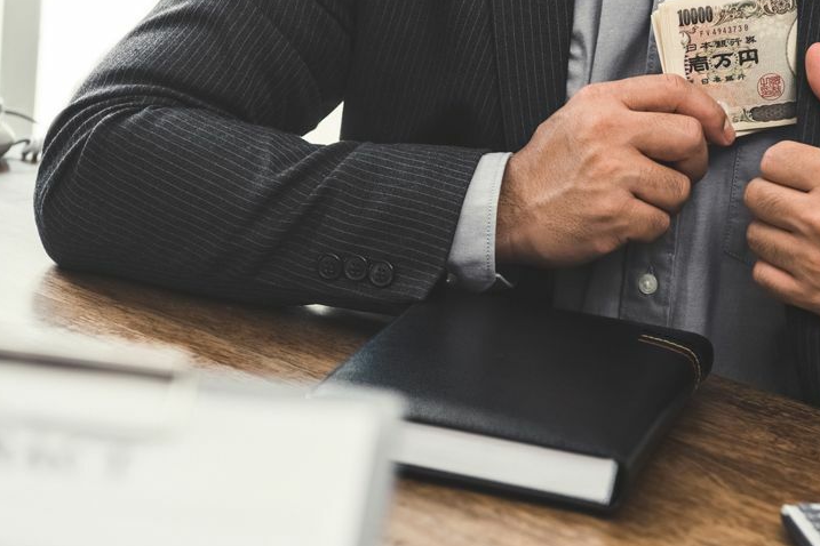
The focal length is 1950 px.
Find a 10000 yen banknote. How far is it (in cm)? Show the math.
Position in the image: (735, 50)
Endpoints: (667, 0), (795, 112)
Apparent size = √((795 − 667)² + (112 − 0)²) = 170 px
Actual size ≈ 10.0 cm
Depth = focal length × actual size ÷ apparent size = 1950 × 10.0 ÷ 170 = 114.7 cm
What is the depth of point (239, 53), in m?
1.161
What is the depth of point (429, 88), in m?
1.203
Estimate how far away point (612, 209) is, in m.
1.063
